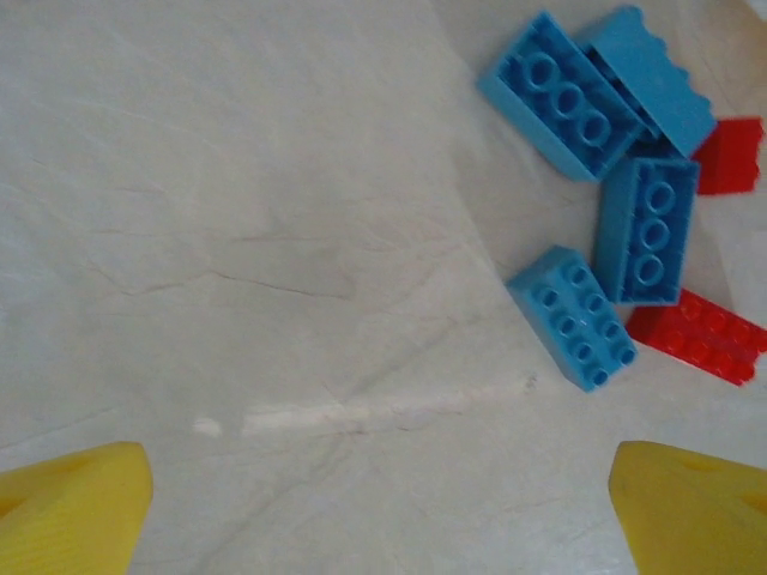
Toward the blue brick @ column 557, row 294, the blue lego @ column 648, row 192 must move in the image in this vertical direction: down.
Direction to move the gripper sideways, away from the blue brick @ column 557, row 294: left.
